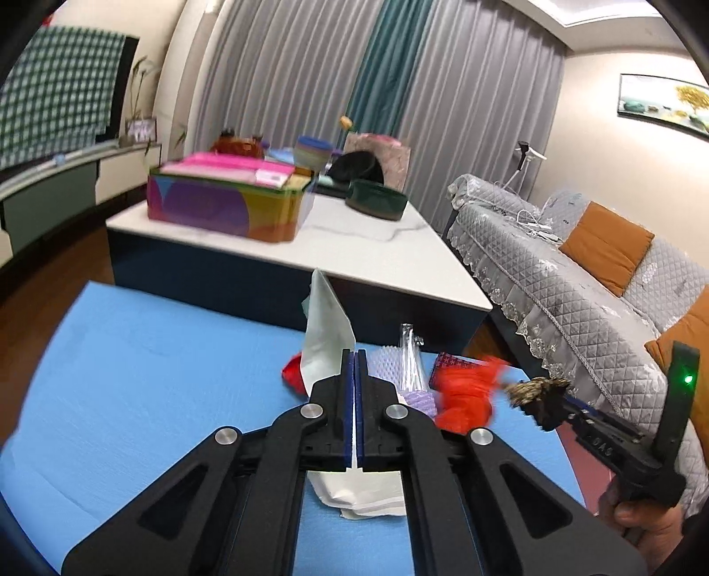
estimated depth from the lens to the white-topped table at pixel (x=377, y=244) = 43.7 centimetres
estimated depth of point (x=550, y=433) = 28.8 centimetres
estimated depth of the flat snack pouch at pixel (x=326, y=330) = 14.7 centimetres
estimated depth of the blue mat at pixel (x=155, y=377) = 22.7 centimetres
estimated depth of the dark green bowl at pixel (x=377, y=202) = 58.0 centimetres
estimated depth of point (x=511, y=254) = 101.2 centimetres
